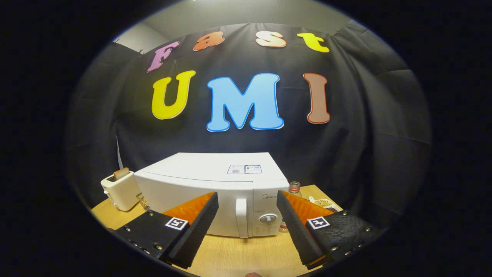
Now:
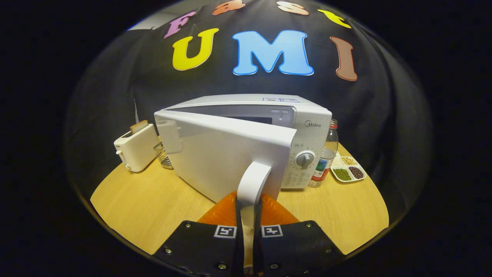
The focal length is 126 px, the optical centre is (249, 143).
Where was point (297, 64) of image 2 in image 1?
[268, 116]
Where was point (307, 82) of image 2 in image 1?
[278, 135]
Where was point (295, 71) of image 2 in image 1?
[265, 125]
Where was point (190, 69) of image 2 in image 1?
[167, 119]
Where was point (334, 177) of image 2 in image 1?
hidden
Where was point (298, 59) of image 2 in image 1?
[268, 111]
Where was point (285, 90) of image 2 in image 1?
[257, 144]
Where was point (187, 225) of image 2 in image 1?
on the gripper
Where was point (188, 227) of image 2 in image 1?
on the gripper
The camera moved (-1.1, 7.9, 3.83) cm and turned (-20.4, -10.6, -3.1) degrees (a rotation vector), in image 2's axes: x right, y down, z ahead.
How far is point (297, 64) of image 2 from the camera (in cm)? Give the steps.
Same point in image 1: (268, 116)
Lens distortion: too large to triangulate
Depth ≈ 41.1 cm
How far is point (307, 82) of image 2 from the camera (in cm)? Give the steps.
Same point in image 1: (278, 135)
Lens distortion: too large to triangulate
Depth ≈ 45.2 cm
